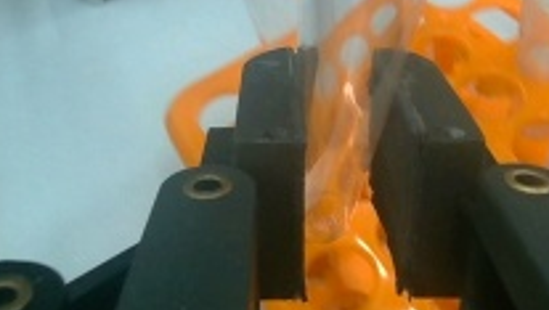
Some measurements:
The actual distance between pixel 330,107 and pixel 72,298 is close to 4 centimetres.
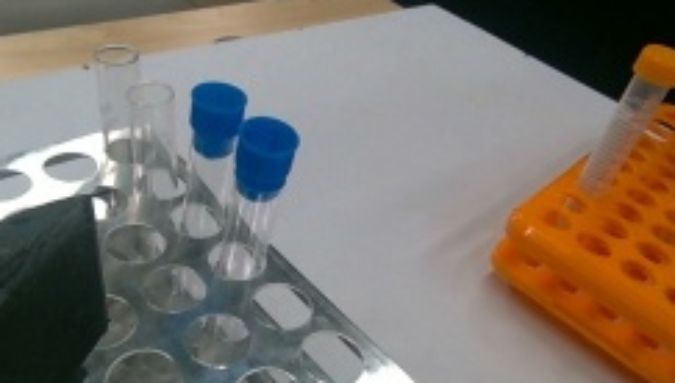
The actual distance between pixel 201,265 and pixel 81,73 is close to 27 centimetres.
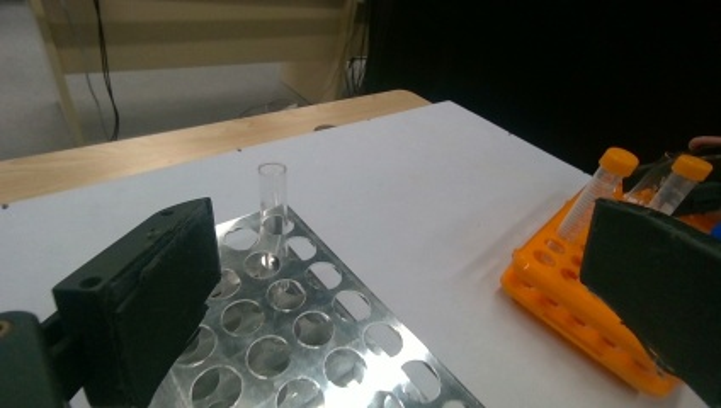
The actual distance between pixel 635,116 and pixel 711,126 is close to 15 centimetres.
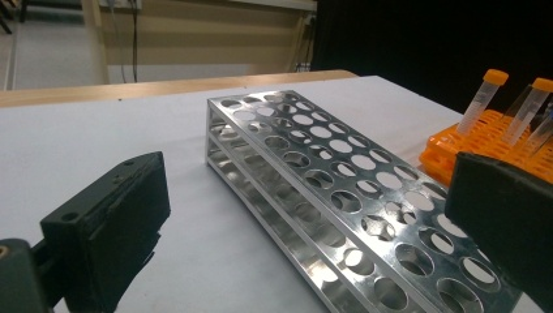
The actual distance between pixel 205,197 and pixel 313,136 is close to 11 centimetres.
